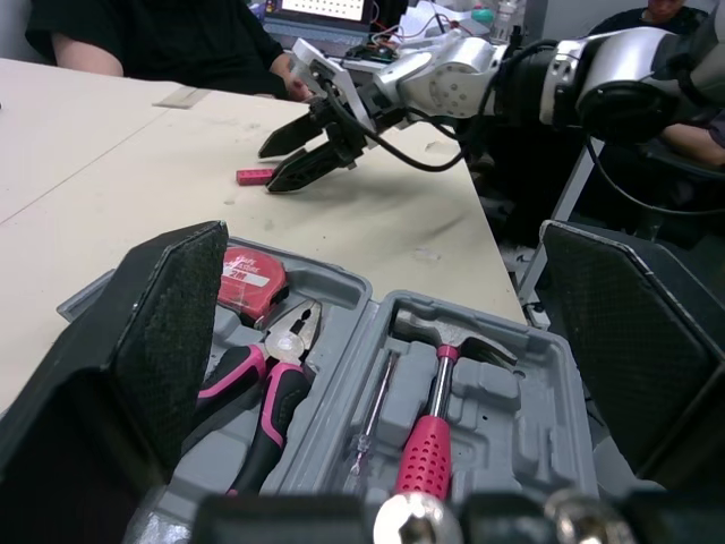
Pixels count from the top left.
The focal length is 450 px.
Say which is nearer to the lens: the hammer at pixel 429,452 or the tape measure at pixel 253,283.
Answer:
the hammer
camera-to-pliers at pixel 266,397 minus camera-to-pixel 165,410? Measure in millimeters. No need to be exact.
Answer:
approximately 137 mm
Say the depth of pixel 136,309. Measure in millimeters. No need to be exact.
Answer:
approximately 61 mm
How far apart, point to point, are the pliers at pixel 266,397 and the tool case at pixel 509,419? Measure in millimeters. No need to be exact.
Answer:
approximately 124 mm
